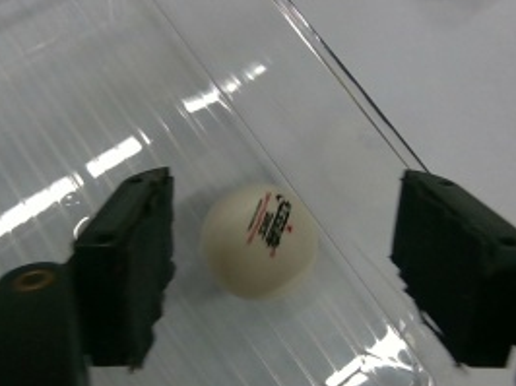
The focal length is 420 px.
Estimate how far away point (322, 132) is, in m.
0.184
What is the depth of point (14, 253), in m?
0.158
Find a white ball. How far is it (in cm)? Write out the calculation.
Pixel: (258, 233)
Edges: (209, 266), (311, 215)
Size in pixels = √((311 - 209)² + (266 - 215)²) = 114 px
Real size ≈ 4.1 cm
Depth = focal length · real size / size in pixels = 420 · 4.1 / 114 = 15.1 cm
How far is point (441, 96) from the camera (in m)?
0.197
